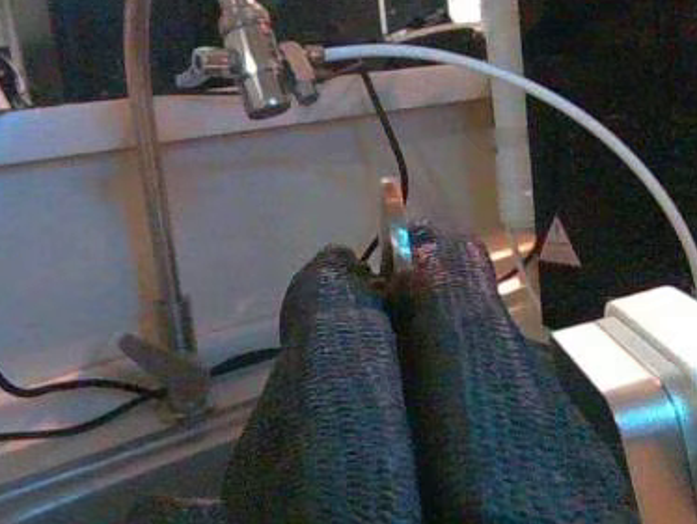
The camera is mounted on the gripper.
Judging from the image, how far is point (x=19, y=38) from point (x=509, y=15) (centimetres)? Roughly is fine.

45 cm.

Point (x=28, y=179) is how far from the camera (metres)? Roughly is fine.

0.50 m.

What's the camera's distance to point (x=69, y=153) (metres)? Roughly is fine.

0.50 m.

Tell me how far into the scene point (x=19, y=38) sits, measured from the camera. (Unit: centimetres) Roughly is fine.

68 cm.

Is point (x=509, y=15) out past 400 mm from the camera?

Yep.

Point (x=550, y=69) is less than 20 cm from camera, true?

Nope.

